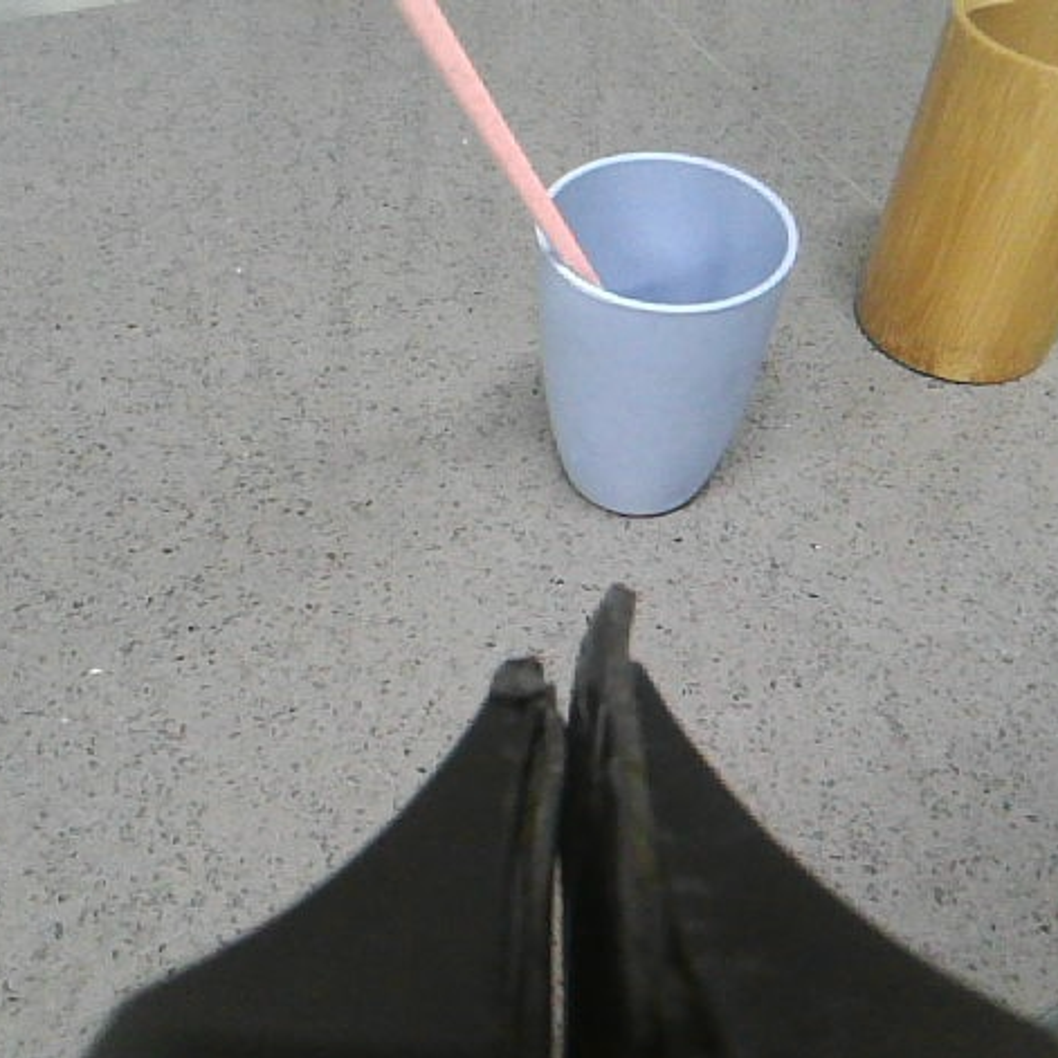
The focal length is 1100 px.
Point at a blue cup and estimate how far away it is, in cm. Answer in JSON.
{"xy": [661, 338], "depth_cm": 30.9}
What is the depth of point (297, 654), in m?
0.348
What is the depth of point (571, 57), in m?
0.610
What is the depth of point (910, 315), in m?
0.438
